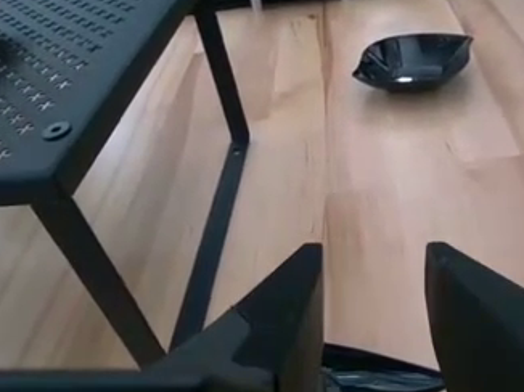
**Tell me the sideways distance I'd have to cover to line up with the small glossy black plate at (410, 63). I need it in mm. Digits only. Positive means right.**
56

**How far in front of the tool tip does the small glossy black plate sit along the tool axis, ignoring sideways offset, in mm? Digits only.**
349

